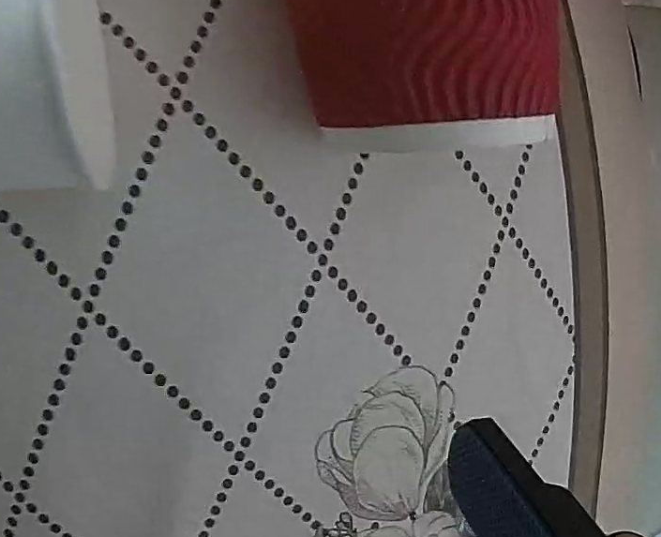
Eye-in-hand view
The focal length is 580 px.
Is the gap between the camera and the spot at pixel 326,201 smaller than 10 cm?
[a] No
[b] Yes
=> a
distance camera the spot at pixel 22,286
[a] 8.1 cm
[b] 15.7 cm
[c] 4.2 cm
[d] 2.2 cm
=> b
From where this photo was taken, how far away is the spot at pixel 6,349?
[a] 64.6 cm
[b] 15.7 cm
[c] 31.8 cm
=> b
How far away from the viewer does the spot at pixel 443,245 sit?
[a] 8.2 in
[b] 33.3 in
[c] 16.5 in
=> a
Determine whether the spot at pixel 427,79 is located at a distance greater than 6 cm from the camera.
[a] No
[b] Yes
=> b
